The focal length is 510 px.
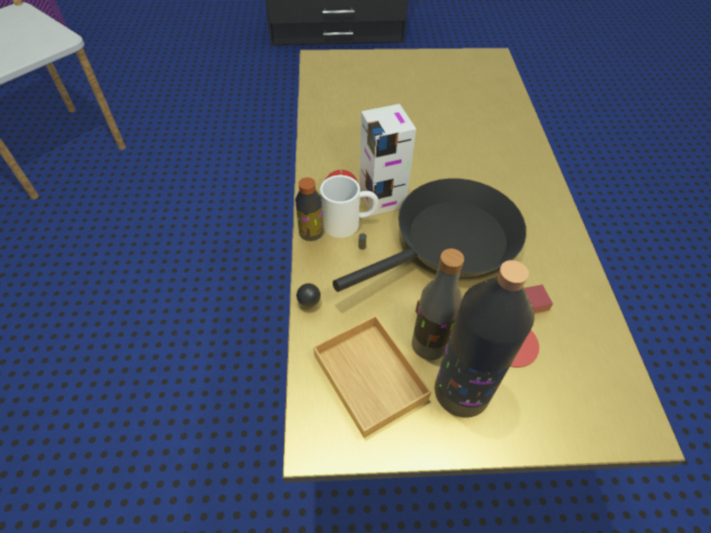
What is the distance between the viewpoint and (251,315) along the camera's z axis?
1602 mm

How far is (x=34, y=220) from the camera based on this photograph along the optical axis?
1.834 metres

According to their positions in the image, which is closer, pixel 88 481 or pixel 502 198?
pixel 502 198

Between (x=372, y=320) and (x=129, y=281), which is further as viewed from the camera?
(x=129, y=281)

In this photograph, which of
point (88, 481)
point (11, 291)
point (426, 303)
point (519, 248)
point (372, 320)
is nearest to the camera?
point (426, 303)

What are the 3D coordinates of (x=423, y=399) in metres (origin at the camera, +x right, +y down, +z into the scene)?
(0.103, 0.200, 0.764)

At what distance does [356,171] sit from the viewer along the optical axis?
110.0 centimetres

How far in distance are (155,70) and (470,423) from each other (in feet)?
7.669

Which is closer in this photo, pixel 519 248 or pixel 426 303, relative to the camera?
pixel 426 303

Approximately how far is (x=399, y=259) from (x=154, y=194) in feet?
4.467

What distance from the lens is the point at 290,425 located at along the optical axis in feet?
2.482

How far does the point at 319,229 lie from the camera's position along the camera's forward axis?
0.962 m

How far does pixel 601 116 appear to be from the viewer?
7.419 feet

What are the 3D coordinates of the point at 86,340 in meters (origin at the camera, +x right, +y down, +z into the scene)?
(-0.817, 0.226, 1.539)

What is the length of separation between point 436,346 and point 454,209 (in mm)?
348

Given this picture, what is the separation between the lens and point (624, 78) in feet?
8.038

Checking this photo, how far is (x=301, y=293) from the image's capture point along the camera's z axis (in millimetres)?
855

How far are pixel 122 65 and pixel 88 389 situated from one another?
1.711 meters

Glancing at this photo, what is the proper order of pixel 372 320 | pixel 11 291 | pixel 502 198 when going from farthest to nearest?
pixel 11 291 → pixel 502 198 → pixel 372 320

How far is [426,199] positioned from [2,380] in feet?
4.337

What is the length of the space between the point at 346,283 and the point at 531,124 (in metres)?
0.682

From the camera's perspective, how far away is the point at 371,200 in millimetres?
995

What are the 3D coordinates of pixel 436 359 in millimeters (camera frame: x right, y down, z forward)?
(133, 152, 826)
